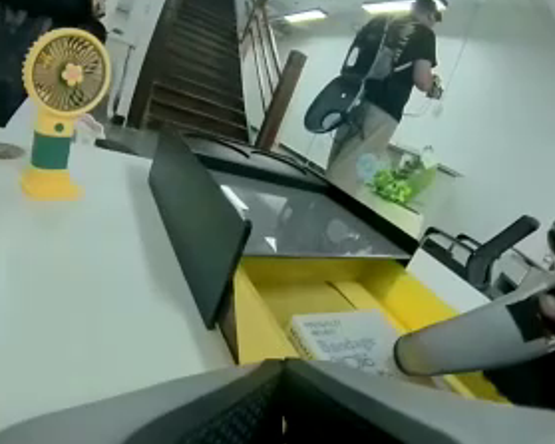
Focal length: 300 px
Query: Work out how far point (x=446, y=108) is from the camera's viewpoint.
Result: 269.2 centimetres.
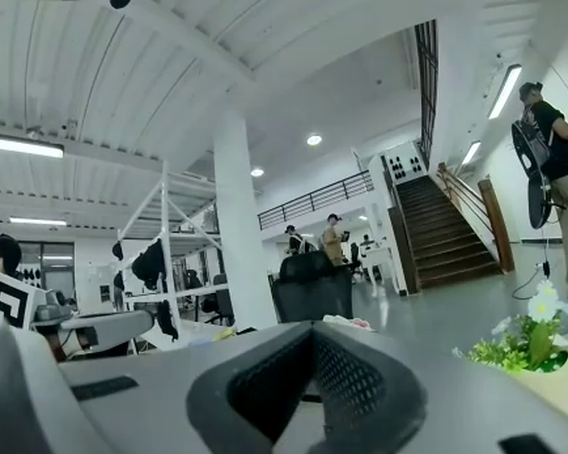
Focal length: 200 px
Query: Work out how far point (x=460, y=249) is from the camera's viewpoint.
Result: 232.4 centimetres.
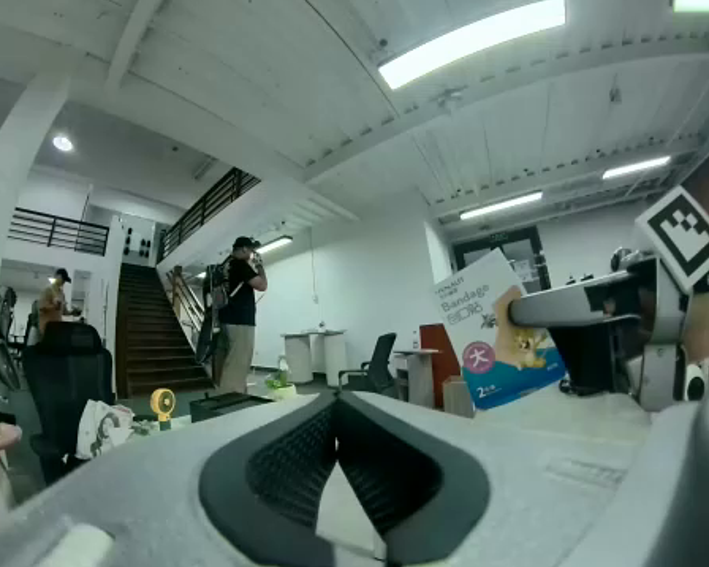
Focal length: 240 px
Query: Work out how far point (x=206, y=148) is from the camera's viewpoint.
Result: 165.2 centimetres.
